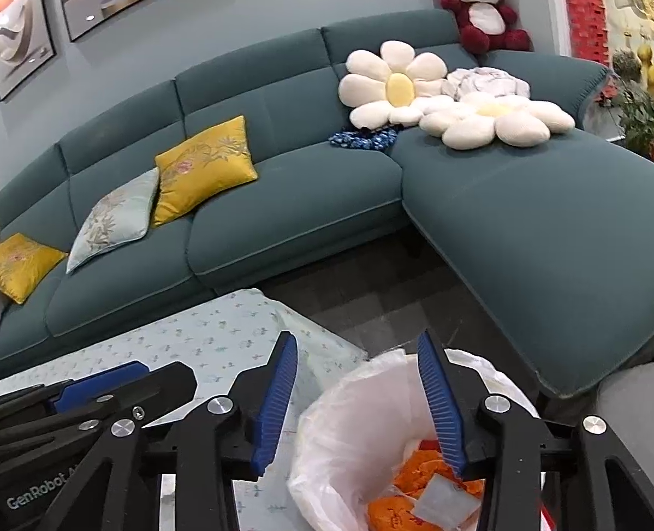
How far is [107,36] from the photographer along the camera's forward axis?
1.115 metres

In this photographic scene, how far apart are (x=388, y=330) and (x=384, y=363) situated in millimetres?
647

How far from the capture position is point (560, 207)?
572mm

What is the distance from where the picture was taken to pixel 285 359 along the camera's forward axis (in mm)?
112

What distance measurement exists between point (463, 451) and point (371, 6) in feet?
6.066

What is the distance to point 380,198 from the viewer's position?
0.979 m

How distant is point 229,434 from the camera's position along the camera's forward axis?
0.259ft

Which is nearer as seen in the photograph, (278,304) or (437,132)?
(278,304)

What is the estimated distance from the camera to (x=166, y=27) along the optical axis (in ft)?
3.891

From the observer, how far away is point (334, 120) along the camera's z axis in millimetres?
1337

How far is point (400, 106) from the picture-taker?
128.2 centimetres

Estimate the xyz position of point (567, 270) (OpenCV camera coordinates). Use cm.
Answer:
(40.6, 1.2, 47.0)

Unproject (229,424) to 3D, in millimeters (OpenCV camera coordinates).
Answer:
(-26, 42, 79)

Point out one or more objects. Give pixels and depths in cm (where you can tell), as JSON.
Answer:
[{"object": "grey stool", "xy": [650, 430]}, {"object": "small grey packet", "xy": [445, 498], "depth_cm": 34.0}]

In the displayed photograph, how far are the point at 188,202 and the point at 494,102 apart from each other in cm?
112.9

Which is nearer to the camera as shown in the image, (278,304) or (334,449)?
(334,449)

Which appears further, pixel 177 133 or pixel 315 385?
pixel 177 133

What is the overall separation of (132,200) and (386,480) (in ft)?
3.981
